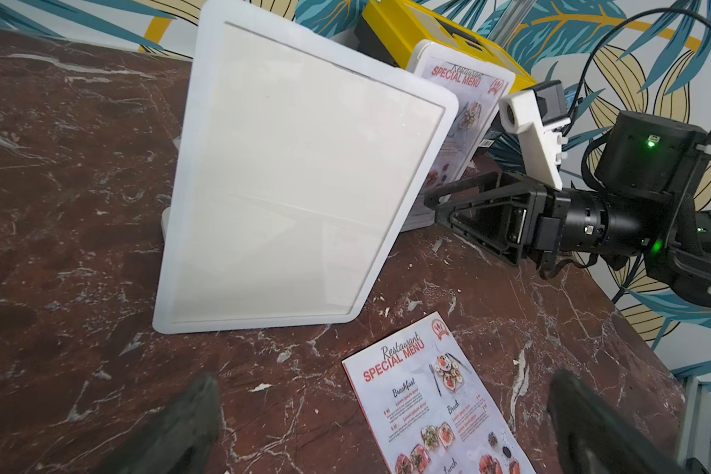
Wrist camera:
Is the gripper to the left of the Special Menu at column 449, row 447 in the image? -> yes
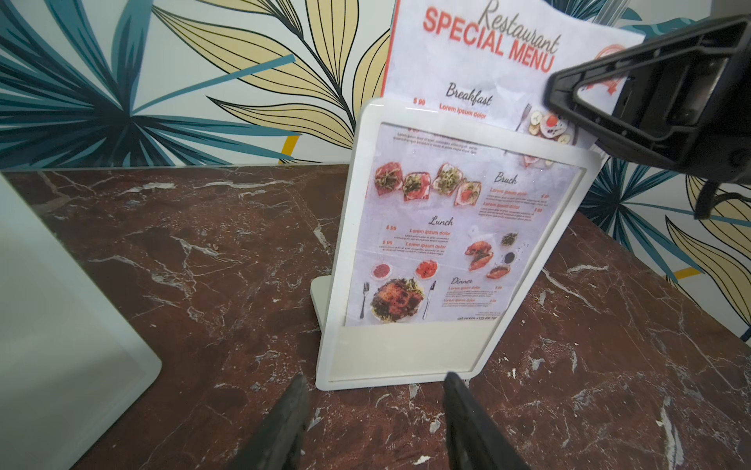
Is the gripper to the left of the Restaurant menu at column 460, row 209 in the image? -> yes
